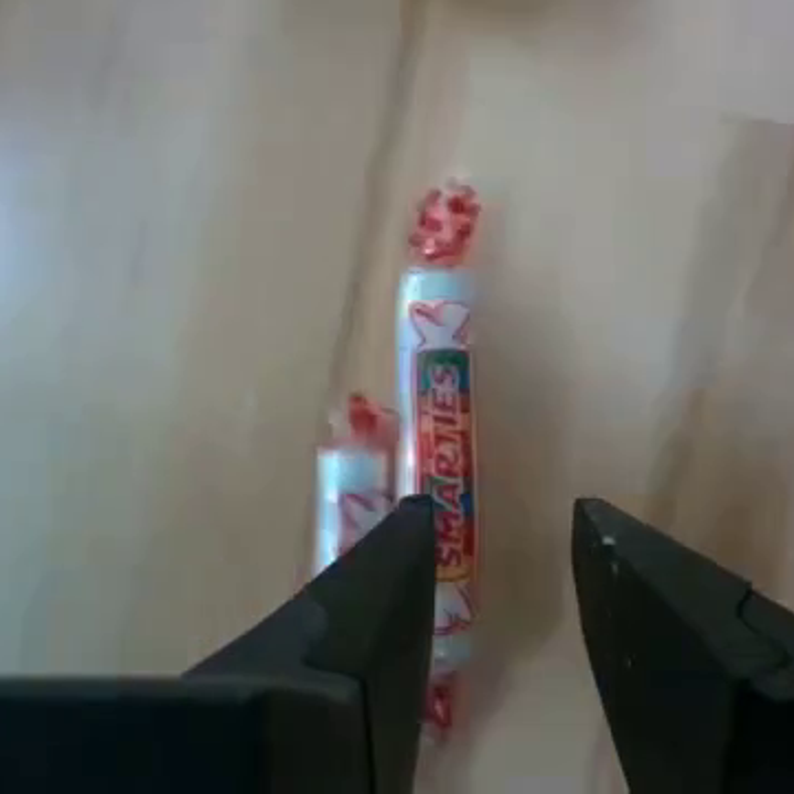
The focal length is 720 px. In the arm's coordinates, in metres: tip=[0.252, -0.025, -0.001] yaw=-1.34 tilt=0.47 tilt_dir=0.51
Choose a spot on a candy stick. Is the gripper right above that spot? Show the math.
Candy stick: at (440, 477)
Where the gripper would land: (510, 524)
Error right in the picture ≈ -0.011 m
Error up in the picture ≈ 0.008 m
Picture right, in the arm's axes = (cos(yaw), sin(yaw)) = (cos(-1.34), sin(-1.34)) = (0.229, -0.973)
Picture up, in the arm's axes = (-sin(yaw), cos(yaw)) = (0.973, 0.229)
Move = error right × picture right + error up × picture up = -0.011 × (0.229, -0.973) + 0.008 × (0.973, 0.229) = (0.005, 0.013) m
New position = tip + move = (0.252, -0.025) + (0.005, 0.013) = (0.257, -0.012) m
Distance to move = √(0.005² + 0.013²) = 0.014 m
Lined up (within 0.02 m)? 0.014 < 0.02, so yes
